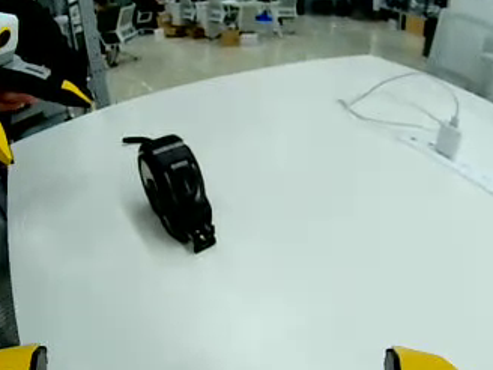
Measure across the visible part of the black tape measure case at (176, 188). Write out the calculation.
True span ≈ 11.3 cm
Edge pixels: (155, 138), (202, 250)
Span in pixels = sqrt((202 - 155)^2 + (250 - 138)^2) = 121 px
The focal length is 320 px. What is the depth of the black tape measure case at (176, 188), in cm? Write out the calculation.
Distance = focal length * true span / span in pixels = 320 * 11.3 / 121 = 29.9 cm
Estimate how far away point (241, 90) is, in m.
0.641
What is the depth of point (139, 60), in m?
3.455
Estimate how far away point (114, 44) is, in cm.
338.4
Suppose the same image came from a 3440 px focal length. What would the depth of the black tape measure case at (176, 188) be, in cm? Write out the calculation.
Distance = focal length * true span / span in pixels = 3440 * 11.3 / 121 = 321.3 cm
